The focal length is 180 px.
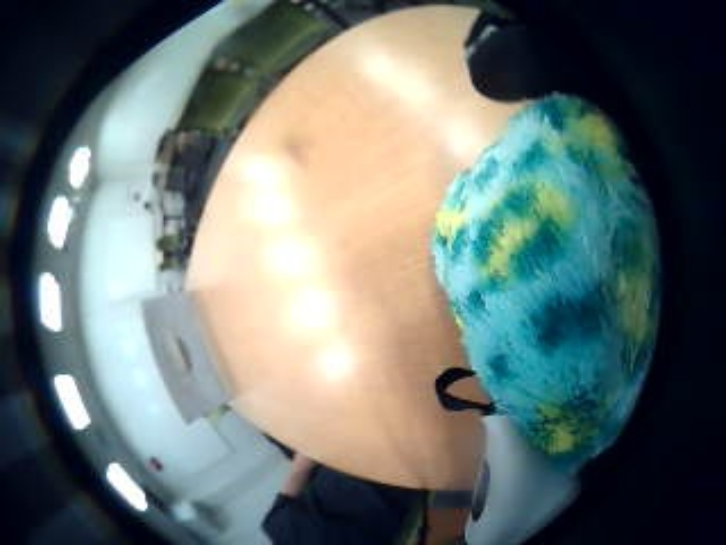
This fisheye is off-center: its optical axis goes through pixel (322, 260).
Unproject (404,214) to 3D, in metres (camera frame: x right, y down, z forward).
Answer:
(0.051, -0.029, 0.101)

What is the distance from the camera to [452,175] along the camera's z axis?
0.081 m

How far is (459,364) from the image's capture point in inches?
3.37

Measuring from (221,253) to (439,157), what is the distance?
0.287 m

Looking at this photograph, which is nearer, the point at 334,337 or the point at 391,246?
the point at 391,246

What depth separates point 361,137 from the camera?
10.9 cm

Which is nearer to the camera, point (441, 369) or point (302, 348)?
point (441, 369)

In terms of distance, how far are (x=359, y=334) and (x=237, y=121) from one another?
4.343 ft

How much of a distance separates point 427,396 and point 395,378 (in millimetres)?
30

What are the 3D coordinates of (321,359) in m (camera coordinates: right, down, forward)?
(-0.002, 0.094, 0.153)

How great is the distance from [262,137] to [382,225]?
17.4 cm

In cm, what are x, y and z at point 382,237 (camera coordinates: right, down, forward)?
(3.9, -1.6, 11.2)

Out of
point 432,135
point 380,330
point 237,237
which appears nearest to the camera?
point 432,135

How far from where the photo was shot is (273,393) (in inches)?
8.49

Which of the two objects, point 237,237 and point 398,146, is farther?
point 237,237

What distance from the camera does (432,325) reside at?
0.096m

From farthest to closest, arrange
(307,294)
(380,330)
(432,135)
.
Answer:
(307,294) > (380,330) > (432,135)

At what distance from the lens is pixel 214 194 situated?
25.7 cm

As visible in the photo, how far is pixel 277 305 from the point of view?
7.07 inches

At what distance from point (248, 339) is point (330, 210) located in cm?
21.4

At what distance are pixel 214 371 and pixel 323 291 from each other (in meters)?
0.439

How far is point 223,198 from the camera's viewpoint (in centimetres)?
23.4

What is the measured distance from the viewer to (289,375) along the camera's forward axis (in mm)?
185
